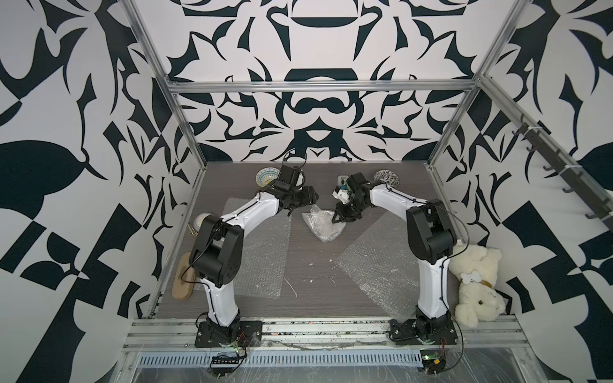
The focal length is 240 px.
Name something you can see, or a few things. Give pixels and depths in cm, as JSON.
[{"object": "yellow centre patterned bowl", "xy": [264, 176], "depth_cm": 113.3}, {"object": "white teddy bear", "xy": [466, 262], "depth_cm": 83.1}, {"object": "black white speckled bowl", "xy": [388, 176], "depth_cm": 113.3}]
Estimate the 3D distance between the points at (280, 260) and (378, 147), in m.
0.72
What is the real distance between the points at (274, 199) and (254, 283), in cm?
37.3
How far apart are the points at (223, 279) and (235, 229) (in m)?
0.10
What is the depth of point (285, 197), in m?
0.70
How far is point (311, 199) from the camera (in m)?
0.83
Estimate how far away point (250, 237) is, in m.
0.97
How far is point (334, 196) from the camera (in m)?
0.97
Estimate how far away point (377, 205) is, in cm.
72.6
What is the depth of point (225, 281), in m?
0.50
